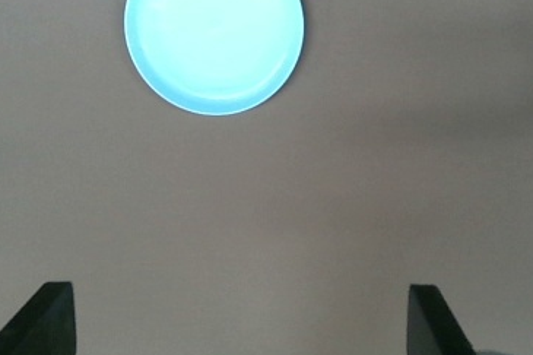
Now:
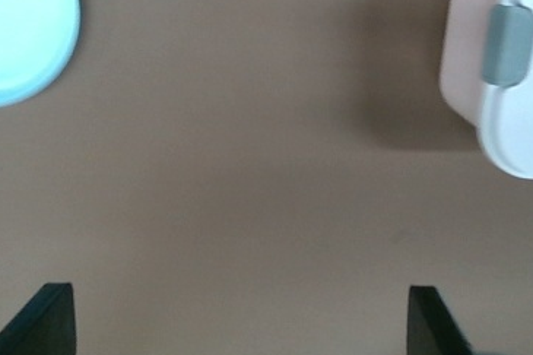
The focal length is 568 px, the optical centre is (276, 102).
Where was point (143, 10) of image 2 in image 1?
[359, 14]
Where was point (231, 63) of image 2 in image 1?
[446, 55]
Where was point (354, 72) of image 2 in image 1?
out of view
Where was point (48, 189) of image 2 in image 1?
[283, 187]
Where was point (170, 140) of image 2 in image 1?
[391, 135]
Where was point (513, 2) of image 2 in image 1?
out of view
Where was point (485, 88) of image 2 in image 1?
out of view
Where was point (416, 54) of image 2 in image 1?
out of view
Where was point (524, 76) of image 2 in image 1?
out of view
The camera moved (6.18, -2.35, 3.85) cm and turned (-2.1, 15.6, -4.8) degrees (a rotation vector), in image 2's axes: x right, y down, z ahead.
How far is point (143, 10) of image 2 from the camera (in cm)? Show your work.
In image 1: (359, 14)
Lens distortion: small
Corrected for the turn = (359, 14) rotated by (2.1, -15.6, 4.8) degrees = (212, -6)
Parallax in x = 212 − 143 = 69 px
Pixels from centre = 212 − 276 = -64 px
Depth = (focal length × move right − pixels from centre × move ahead) ÷ parallax = (568 × 6.18 − (-64) × 3.85) ÷ 69 = (3510.24 − (-246.4)) ÷ 69 = 3756.64 ÷ 69 = 54.4 cm
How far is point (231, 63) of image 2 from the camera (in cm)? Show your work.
In image 1: (446, 55)
Lens distortion: small
Corrected for the turn = (446, 55) rotated by (2.1, -15.6, 4.8) degrees = (291, 44)
Parallax in x = 291 − 231 = 60 px
Pixels from centre = 291 − 276 = 15 px
Depth = (focal length × move right − pixels from centre × move ahead) ÷ parallax = (568 × 6.18 − 15 × 3.85) ÷ 60 = (3510.24 − 57.75) ÷ 60 = 3452.49 ÷ 60 = 57.5 cm
